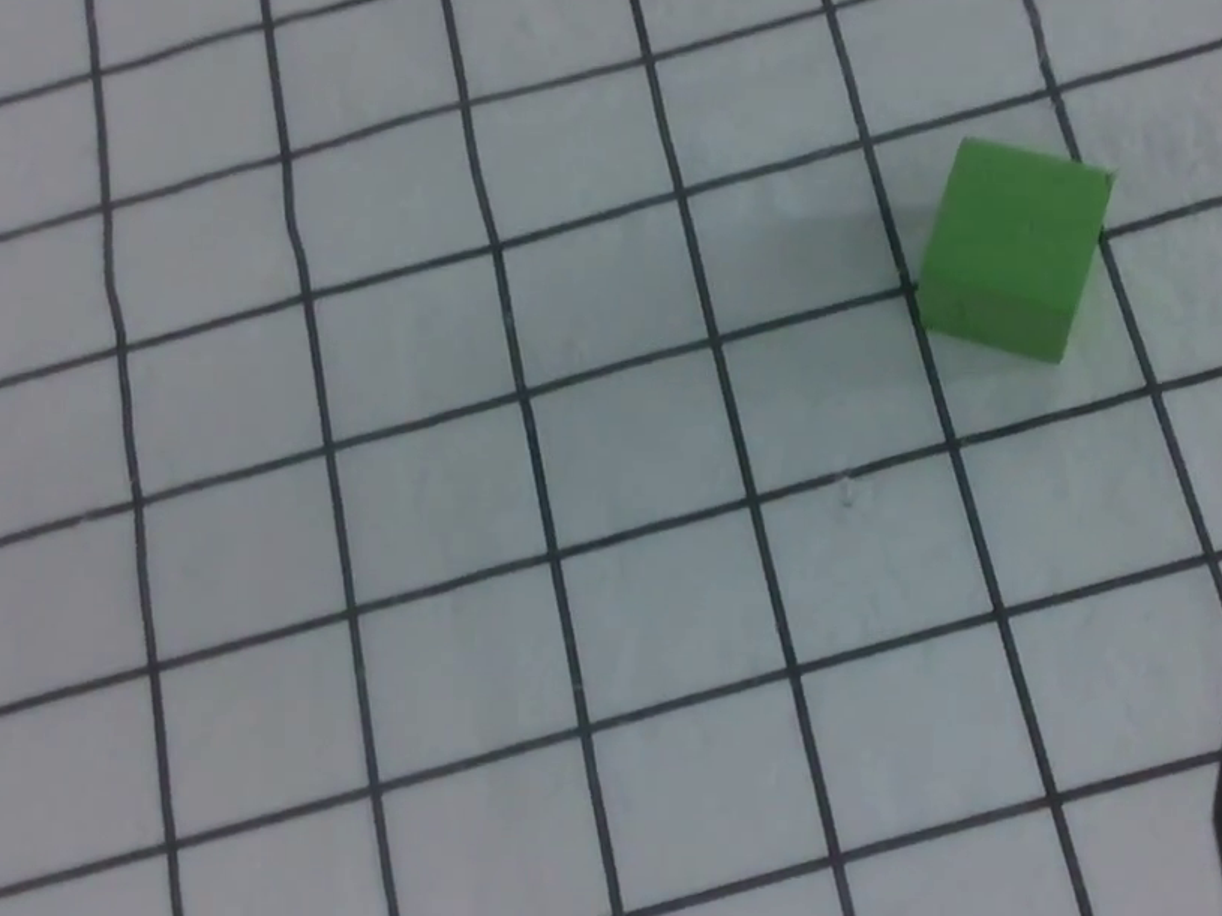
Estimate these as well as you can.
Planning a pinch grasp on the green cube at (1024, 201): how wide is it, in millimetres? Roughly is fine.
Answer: 34 mm.
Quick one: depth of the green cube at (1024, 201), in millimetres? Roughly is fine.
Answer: 293 mm.
